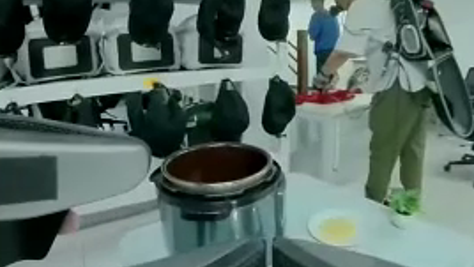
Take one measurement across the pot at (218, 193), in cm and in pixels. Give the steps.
Physical size ≈ 22.3 cm
Edges: (159, 203), (283, 182)
Size in the image = √((283 - 159)² + (203 - 182)²) = 126 px
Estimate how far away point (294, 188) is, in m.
0.84
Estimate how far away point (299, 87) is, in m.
4.63
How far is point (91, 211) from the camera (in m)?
0.78
